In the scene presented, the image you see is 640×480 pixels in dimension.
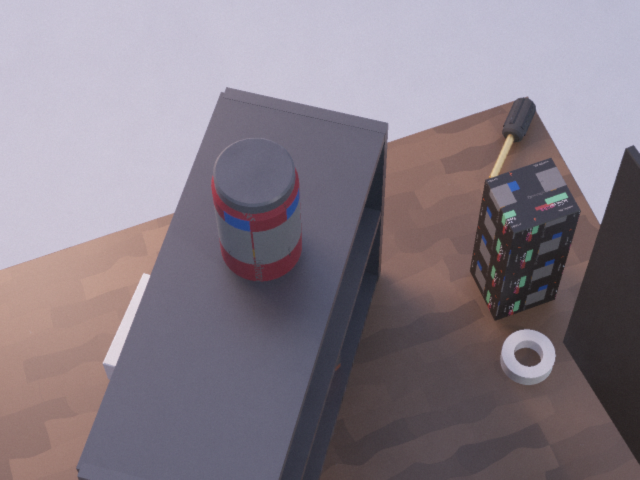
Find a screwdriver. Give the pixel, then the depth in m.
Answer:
(514, 128), 1.644 m

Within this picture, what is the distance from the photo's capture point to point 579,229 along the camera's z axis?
1605 mm

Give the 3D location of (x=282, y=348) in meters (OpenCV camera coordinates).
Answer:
(-0.033, 0.095, 1.205)

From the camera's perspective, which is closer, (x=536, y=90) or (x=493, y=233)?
(x=493, y=233)

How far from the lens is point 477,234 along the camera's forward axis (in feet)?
4.925

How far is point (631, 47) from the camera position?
8.585ft

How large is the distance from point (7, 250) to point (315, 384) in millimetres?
1208

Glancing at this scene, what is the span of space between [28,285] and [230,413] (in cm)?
48.8

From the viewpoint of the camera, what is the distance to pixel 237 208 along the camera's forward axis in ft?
3.717

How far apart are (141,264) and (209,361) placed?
0.413 m

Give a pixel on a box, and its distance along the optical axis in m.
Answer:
(523,238), 1.395 m

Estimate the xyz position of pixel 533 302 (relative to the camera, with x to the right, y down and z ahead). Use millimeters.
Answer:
(239, 70, 1543)

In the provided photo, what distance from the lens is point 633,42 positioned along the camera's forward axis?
2.622 metres

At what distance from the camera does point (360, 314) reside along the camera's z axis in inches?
60.63

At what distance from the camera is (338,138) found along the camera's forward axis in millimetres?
1313

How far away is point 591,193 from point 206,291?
53.62 inches

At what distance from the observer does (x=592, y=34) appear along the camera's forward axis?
2633 millimetres

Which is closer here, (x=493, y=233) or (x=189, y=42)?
(x=493, y=233)

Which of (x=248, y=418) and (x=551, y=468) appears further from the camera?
(x=551, y=468)
